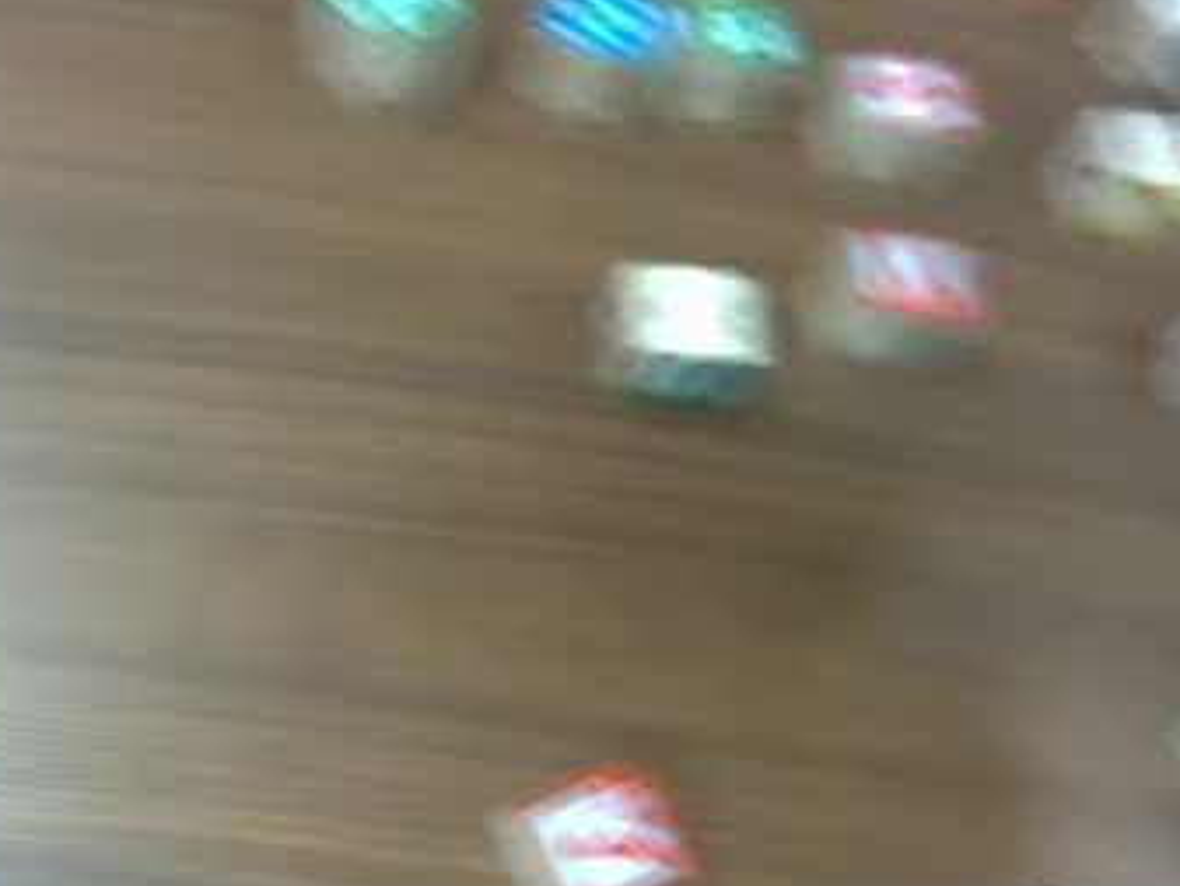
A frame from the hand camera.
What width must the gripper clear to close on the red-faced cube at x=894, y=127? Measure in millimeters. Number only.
43
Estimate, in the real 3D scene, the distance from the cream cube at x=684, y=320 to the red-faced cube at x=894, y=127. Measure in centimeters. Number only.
12.3
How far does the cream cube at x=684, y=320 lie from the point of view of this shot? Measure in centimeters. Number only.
34.3
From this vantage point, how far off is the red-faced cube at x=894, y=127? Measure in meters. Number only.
0.392
